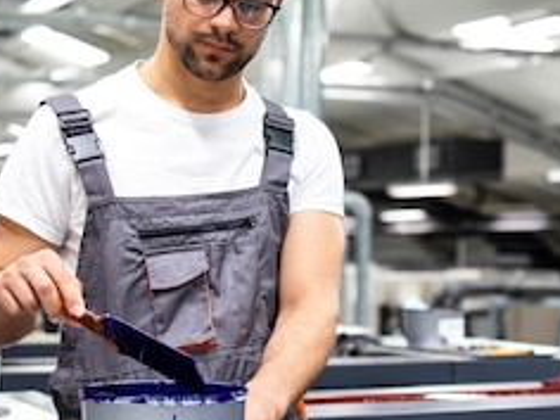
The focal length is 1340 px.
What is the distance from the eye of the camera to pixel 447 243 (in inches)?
719

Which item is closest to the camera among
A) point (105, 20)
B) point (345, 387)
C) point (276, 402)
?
point (276, 402)

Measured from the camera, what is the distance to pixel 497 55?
36.5ft

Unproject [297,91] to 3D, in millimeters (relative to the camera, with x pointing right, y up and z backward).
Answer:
(74, 475, -5435)

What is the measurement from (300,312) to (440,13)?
657cm

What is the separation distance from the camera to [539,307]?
306 inches

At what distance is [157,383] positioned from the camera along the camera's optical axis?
1309 mm

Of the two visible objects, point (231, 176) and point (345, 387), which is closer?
point (231, 176)

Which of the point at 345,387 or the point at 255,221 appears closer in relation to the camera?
the point at 255,221

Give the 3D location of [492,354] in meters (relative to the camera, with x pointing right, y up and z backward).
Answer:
(0.55, -0.37, -3.44)

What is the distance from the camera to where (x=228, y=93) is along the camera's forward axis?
1650mm

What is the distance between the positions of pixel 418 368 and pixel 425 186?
10.3 metres

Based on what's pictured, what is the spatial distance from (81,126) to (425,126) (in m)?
11.6

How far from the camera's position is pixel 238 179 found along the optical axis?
5.39 feet

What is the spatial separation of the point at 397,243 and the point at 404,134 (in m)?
3.70

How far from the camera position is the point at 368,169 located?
14933mm

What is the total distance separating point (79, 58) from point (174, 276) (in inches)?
413

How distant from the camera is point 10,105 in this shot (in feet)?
47.9

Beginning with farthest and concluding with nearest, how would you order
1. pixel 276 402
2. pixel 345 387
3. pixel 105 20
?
pixel 105 20
pixel 345 387
pixel 276 402

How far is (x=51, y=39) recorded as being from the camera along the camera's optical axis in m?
10.8

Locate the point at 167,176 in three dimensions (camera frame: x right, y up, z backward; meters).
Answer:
(-0.13, 0.04, -1.60)

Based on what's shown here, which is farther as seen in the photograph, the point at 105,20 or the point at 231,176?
the point at 105,20

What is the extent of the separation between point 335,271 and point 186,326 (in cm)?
20
